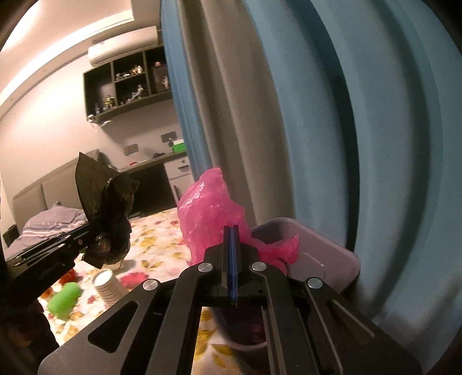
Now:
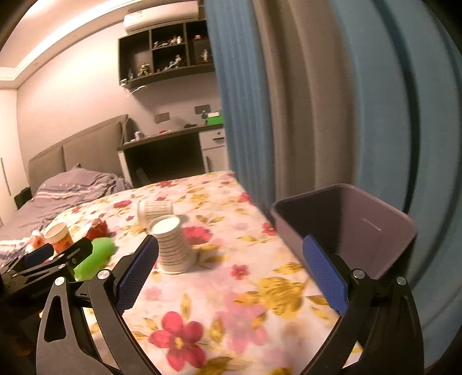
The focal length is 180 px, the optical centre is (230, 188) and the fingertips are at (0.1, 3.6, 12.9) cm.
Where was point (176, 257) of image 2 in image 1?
[114, 302]
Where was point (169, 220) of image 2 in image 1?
[104, 274]
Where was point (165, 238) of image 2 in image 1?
[102, 289]
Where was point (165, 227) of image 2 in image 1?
[102, 280]
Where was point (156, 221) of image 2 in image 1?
[97, 274]
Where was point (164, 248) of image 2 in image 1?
[104, 295]
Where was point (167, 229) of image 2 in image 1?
[102, 282]
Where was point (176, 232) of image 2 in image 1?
[109, 284]
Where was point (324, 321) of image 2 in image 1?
[222, 369]
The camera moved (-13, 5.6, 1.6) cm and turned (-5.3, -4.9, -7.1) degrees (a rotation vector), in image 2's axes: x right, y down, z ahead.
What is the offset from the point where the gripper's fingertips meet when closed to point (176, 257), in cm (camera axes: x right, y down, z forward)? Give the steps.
Same point in image 1: (114, 302)
Lens distortion: too large to triangulate
Depth by eye: about 24.0 cm
Right of the camera: about -7.9 cm
Down from the camera: about 10.0 cm
From the fingertips = (right, down, depth) - fingertips = (-7.9, 10.0, 24.0) - (0.1, 3.6, 12.9) = (-8.0, 6.4, 11.1) cm
Between the fingers? no
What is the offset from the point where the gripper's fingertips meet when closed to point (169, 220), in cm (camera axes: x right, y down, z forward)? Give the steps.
Same point in image 1: (104, 274)
Lens distortion: too large to triangulate
Depth by eye: about 25.8 cm
Right of the camera: about -9.4 cm
Down from the camera: about 4.9 cm
From the fingertips = (right, down, depth) - fingertips = (-9.4, 4.9, 25.8) - (0.1, 3.6, 12.9) = (-9.5, 1.3, 12.9) cm
Between the fingers? no
